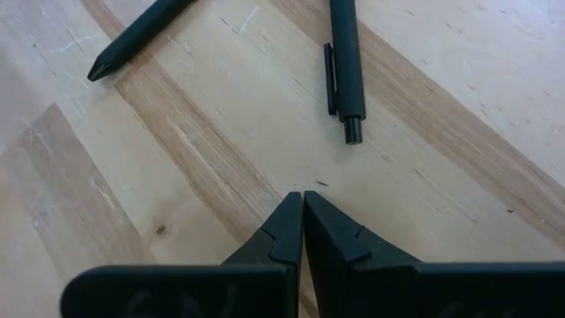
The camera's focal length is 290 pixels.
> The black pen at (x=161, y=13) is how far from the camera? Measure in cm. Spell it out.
fourteen centimetres
